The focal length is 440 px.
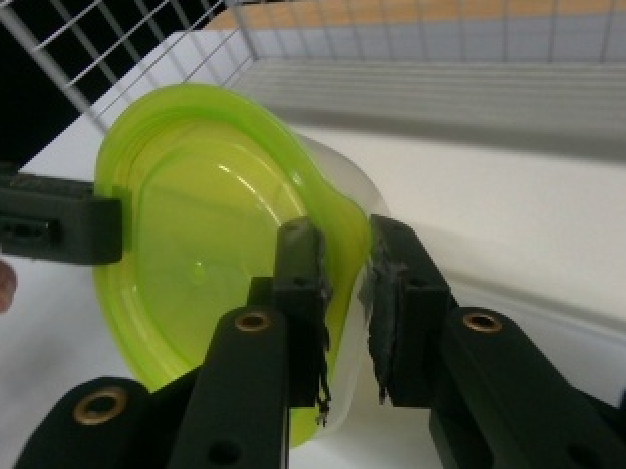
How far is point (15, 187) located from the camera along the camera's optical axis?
140 millimetres

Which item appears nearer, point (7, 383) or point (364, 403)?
point (364, 403)

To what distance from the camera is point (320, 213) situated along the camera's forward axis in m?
0.109

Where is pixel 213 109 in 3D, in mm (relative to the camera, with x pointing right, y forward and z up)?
(-27, 118, 34)

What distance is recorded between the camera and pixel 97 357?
0.250 meters

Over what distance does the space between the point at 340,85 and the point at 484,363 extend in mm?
285

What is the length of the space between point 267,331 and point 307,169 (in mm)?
56

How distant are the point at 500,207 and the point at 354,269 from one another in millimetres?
137

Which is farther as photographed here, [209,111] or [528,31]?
[528,31]

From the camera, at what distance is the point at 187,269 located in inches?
5.39

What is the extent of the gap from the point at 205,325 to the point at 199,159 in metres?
0.053

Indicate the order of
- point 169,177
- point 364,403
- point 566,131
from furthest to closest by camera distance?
point 566,131 → point 364,403 → point 169,177

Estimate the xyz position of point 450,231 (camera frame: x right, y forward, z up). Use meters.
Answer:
(0.065, 0.210, 0.001)

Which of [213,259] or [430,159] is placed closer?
[213,259]

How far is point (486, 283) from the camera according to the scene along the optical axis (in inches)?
7.47

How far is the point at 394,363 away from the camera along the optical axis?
80 mm

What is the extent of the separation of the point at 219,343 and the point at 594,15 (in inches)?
12.63

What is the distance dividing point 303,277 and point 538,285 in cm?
13.9

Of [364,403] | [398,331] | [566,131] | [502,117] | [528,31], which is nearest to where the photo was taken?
[398,331]

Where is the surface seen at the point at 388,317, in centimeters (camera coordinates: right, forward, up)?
(1.4, 8.3, -1.6)

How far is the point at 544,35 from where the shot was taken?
0.277 metres

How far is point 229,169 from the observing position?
0.125 meters

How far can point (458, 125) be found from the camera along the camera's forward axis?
252 millimetres
